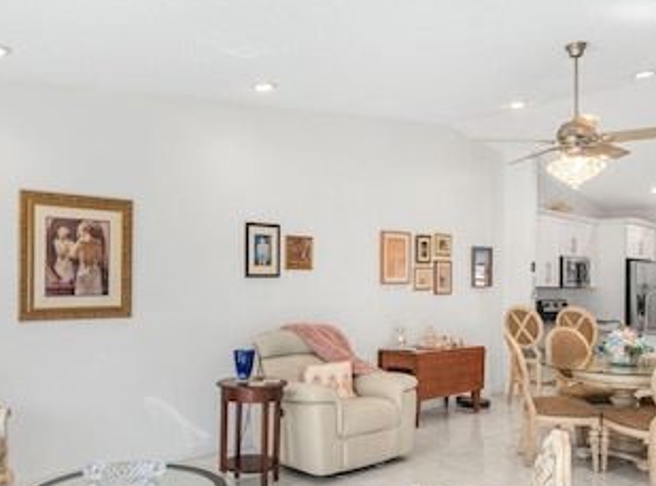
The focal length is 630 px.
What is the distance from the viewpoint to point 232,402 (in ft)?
14.8

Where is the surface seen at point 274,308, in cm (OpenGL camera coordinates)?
(-44, -56, -518)

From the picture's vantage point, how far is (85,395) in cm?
423

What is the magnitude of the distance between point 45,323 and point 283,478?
1.93 m

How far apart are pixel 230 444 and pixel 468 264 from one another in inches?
131

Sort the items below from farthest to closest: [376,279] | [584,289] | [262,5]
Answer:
[584,289]
[376,279]
[262,5]

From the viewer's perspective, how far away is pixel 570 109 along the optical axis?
19.1ft

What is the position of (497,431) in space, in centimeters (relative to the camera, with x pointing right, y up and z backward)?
(154, -172, -554)

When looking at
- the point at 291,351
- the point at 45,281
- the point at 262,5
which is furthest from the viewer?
the point at 291,351

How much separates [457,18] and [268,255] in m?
2.48

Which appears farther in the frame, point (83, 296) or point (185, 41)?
point (83, 296)

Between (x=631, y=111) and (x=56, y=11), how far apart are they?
472cm

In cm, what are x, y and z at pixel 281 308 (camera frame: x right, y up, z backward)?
(-39, -57, -522)

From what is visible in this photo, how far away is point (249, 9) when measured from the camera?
3179 millimetres

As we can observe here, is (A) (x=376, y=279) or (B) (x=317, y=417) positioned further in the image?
(A) (x=376, y=279)

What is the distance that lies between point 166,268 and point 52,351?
97 cm

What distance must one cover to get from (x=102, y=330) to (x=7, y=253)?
30.9 inches

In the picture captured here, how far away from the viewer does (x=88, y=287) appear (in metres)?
4.28

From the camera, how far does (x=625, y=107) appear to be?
559 cm

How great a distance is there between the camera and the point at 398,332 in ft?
19.7

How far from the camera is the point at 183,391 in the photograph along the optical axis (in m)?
4.64

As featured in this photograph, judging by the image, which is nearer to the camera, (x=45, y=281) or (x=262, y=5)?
(x=262, y=5)

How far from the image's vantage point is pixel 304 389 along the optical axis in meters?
4.31
